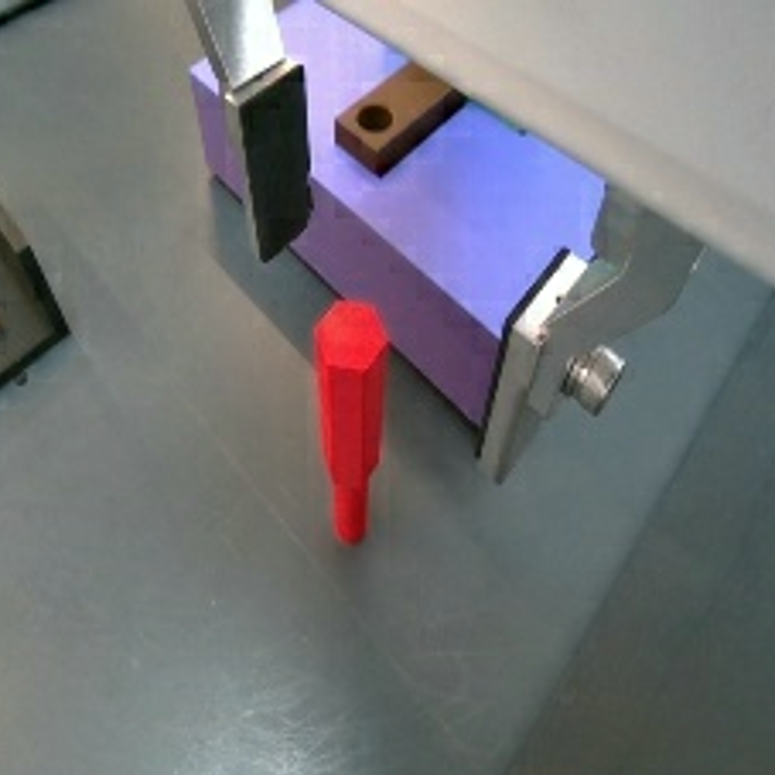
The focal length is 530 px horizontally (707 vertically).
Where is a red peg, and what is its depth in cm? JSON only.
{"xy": [349, 339], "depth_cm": 16.2}
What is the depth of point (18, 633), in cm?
22.5
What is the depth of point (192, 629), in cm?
22.6
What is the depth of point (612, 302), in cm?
9.9
